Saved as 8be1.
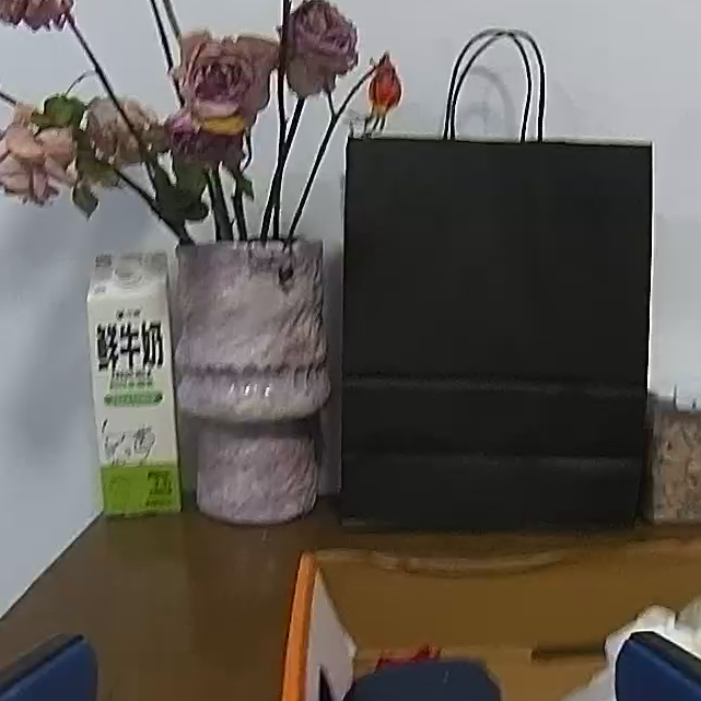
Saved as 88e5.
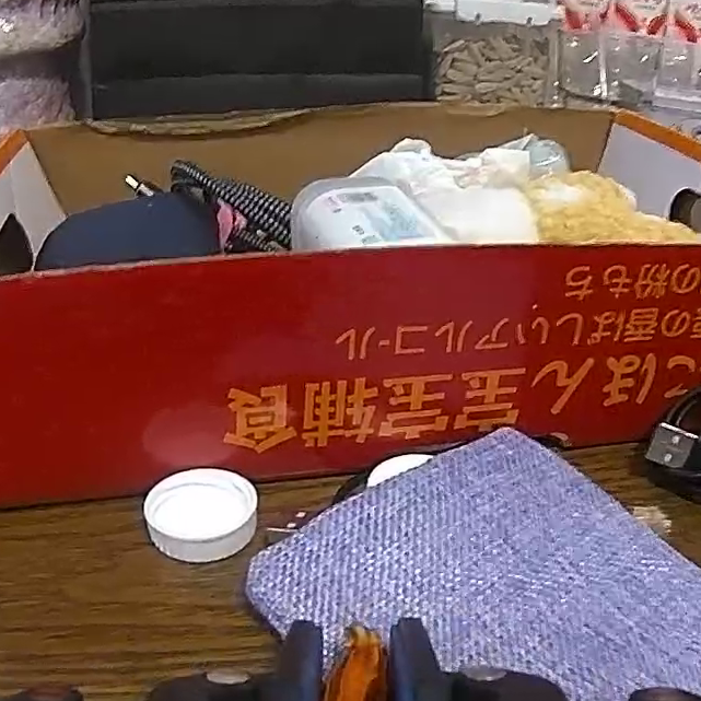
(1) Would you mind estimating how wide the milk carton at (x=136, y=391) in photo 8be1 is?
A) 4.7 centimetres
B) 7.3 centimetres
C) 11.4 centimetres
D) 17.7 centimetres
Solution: B
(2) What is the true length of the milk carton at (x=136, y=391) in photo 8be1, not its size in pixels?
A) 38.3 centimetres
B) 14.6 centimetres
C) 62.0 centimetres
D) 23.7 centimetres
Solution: D
